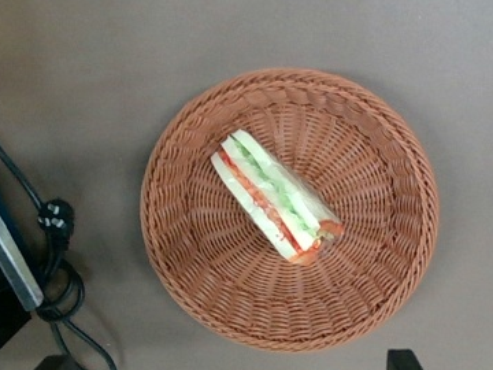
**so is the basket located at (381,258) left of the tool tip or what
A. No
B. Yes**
A. No

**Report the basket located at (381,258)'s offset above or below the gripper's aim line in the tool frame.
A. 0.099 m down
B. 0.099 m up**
A. 0.099 m down

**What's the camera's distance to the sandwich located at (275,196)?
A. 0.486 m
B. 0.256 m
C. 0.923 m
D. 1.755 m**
A. 0.486 m

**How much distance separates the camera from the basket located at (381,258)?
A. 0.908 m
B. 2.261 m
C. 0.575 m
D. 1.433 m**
C. 0.575 m

